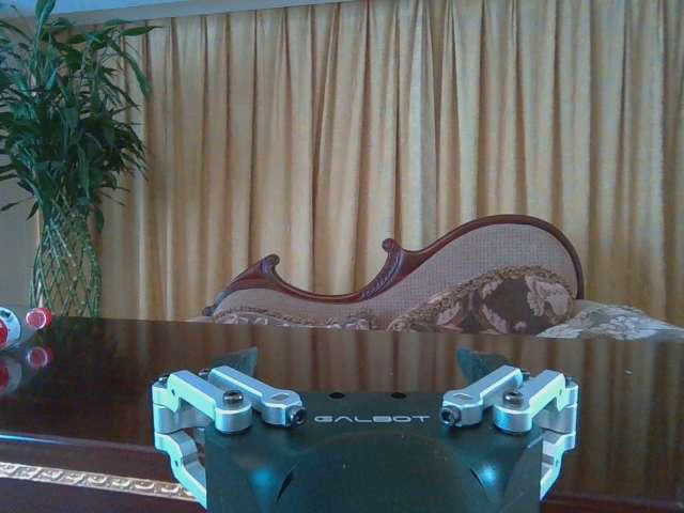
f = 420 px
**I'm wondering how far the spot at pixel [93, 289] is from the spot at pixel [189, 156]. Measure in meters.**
0.99

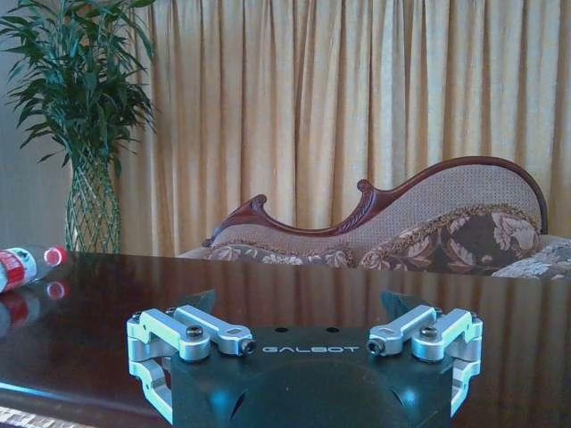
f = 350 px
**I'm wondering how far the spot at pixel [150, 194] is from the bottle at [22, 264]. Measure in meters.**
2.27

